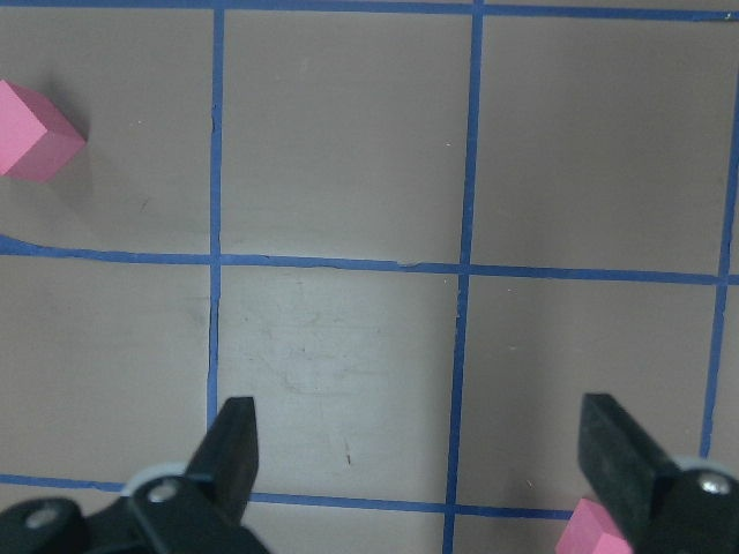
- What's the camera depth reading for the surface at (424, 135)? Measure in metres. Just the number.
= 0.502
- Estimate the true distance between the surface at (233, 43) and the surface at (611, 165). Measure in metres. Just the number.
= 0.368
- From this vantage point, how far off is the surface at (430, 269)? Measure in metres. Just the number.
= 0.512
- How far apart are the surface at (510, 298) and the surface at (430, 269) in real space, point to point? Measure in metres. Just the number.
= 0.081
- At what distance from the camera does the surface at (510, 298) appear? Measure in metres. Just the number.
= 0.511
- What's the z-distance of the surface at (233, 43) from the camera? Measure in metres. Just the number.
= 0.502
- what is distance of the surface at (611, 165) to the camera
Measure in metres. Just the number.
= 0.497
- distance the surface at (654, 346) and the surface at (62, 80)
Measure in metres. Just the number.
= 0.615
